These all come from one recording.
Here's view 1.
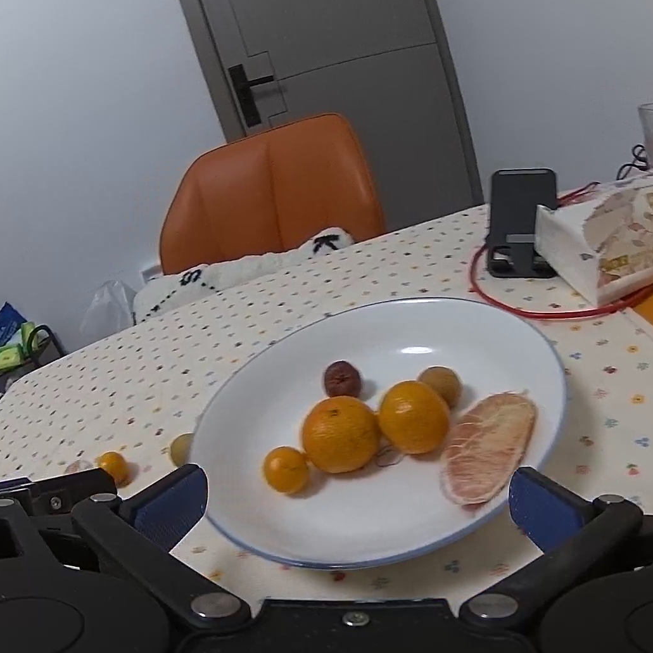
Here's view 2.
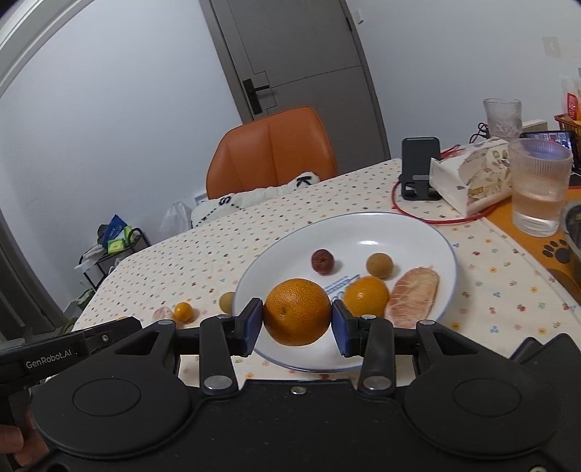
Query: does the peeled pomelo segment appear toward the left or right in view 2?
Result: right
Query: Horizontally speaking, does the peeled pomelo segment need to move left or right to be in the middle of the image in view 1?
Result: left
